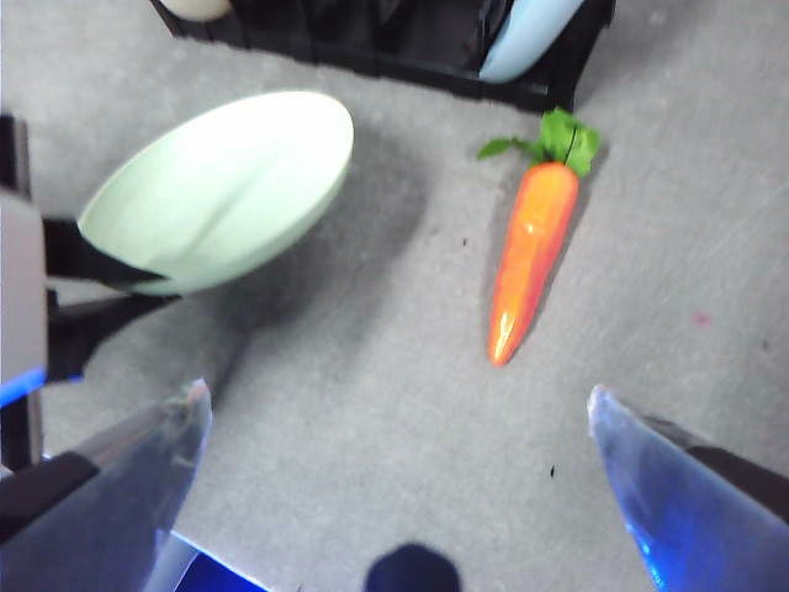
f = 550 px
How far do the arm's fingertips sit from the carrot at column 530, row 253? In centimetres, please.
24.3
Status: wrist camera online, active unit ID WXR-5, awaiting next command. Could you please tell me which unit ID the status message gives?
The active unit ID is WXR-5.
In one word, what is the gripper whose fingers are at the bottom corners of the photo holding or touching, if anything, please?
Nothing
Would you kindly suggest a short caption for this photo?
Robot workspace with carrot and bowl
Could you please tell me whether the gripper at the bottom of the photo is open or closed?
It is open
